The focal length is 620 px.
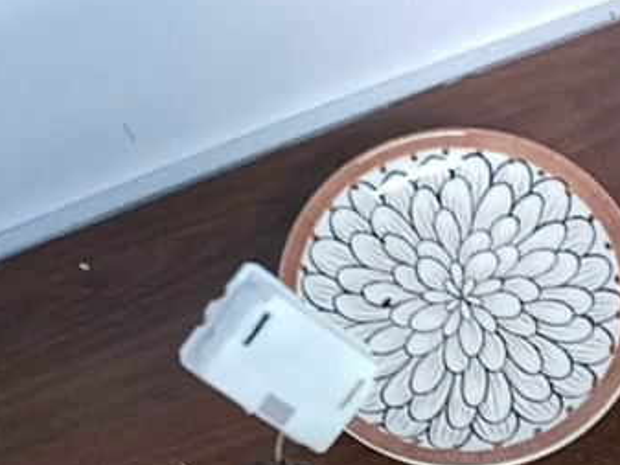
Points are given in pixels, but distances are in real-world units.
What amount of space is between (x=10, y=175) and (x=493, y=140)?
33.5 cm

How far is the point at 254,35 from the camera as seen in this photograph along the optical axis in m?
0.40

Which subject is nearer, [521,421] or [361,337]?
[521,421]

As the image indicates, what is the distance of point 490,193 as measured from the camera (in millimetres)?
377

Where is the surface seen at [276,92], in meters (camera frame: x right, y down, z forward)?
(-0.024, -0.102, 0.443)

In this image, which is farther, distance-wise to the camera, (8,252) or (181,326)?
(8,252)

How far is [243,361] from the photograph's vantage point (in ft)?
0.29

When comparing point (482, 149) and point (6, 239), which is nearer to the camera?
point (482, 149)

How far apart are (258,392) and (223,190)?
1.130 feet

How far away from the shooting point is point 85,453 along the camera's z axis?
34.2cm

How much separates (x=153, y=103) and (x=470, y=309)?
0.813ft

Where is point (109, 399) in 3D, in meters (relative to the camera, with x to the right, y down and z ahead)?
(-0.121, 0.104, 0.358)

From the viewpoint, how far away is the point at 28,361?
1.235ft

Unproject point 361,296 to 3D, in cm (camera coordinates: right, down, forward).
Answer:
(3.0, 3.8, 36.0)

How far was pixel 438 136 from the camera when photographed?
14.97 inches

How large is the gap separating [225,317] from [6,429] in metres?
0.34

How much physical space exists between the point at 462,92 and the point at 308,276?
19.2 cm

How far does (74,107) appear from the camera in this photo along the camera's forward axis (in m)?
0.39

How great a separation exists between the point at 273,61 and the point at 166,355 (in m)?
0.21

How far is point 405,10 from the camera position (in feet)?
1.39

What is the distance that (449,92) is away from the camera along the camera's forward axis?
44.3cm

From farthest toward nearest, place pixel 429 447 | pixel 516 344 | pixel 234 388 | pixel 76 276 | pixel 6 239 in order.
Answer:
pixel 6 239, pixel 76 276, pixel 516 344, pixel 429 447, pixel 234 388

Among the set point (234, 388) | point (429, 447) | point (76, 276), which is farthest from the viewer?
point (76, 276)
